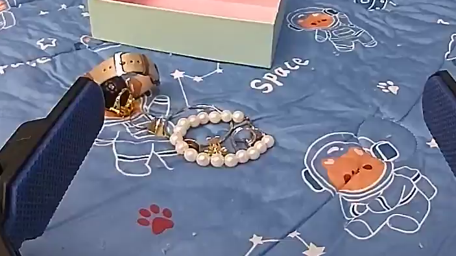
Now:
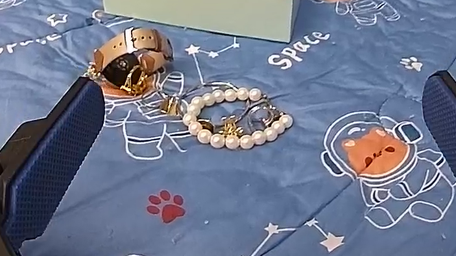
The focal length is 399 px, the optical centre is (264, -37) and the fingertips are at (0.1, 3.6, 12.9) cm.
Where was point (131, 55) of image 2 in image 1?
[119, 78]
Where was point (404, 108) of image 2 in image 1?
[381, 129]
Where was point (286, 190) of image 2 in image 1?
[269, 205]
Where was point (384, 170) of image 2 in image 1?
[363, 185]
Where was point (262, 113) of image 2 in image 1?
[245, 134]
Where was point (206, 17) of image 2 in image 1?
[190, 43]
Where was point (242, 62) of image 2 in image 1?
[226, 86]
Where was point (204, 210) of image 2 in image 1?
[192, 223]
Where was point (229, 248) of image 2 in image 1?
out of view
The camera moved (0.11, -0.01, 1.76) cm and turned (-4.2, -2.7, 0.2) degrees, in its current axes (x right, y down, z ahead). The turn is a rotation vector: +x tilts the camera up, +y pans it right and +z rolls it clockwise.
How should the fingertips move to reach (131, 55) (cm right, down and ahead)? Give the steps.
Match in image 1: (119, 78)
Lens distortion: too large to triangulate
Estimated depth ≈ 27.4 cm
Right of the camera ≈ -9.7 cm
Down from the camera ≈ 6.7 cm
Offset = (right, down, depth) − fingertips = (-9.7, 6.7, 27.4) − (0.1, 3.6, 12.9) = (-9.8, 3.1, 14.5) cm
Would closing now pinch that exact spot? no
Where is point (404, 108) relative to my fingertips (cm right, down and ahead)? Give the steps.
Match in image 1: (381, 129)
Lens distortion: too large to triangulate
Estimated depth ≈ 28.4 cm
Right of the camera ≈ 10.9 cm
Down from the camera ≈ 11.4 cm
Offset = (right, down, depth) − fingertips = (10.9, 11.4, 28.4) − (0.1, 3.6, 12.9) = (10.8, 7.8, 15.5) cm
Would closing now pinch that exact spot? no
